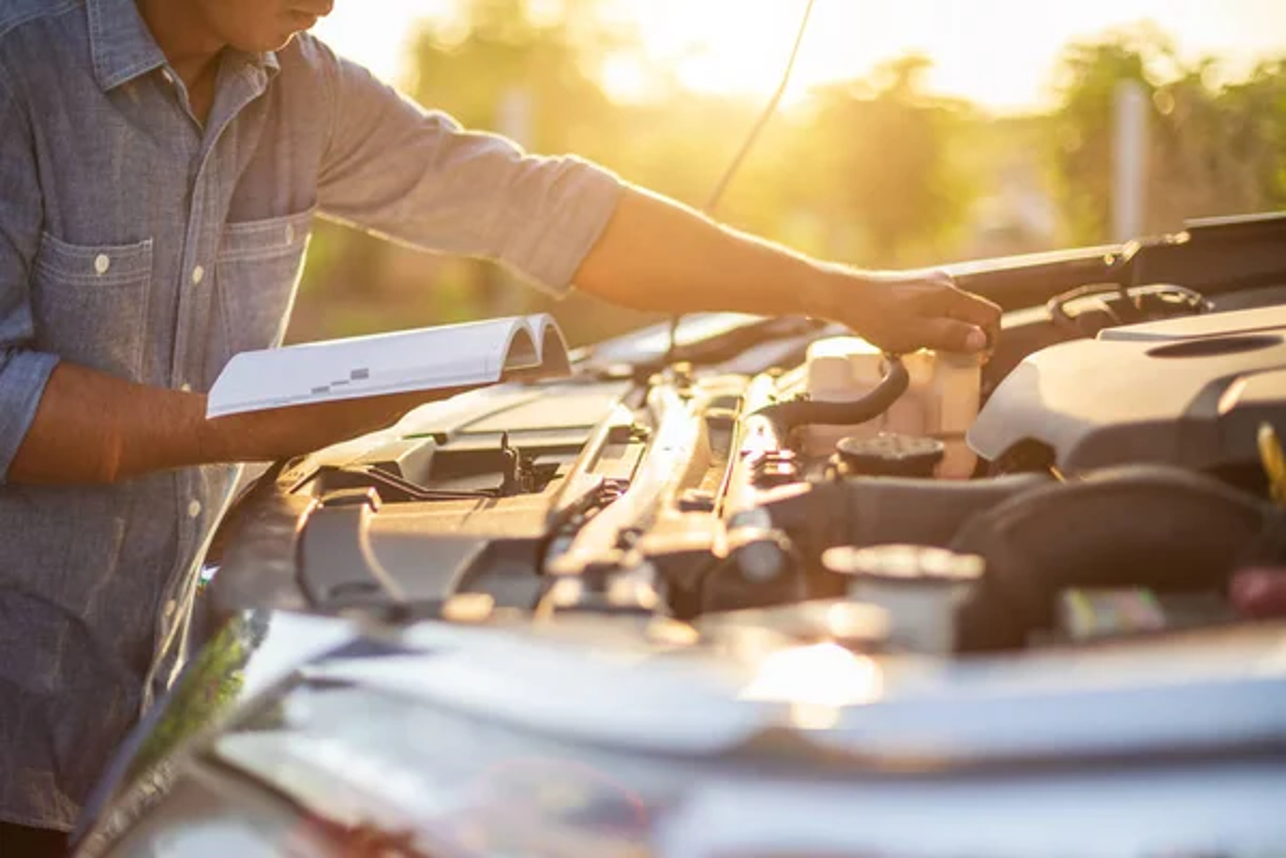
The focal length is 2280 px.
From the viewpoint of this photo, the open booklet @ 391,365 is 149.1 cm away.
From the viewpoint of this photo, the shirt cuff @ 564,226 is 195.5 cm away.
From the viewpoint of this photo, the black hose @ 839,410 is 168.5 cm away.
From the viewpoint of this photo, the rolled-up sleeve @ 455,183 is 198.0 cm away.
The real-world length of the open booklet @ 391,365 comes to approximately 23.6 cm.
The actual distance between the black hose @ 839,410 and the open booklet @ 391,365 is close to 36.6 cm.
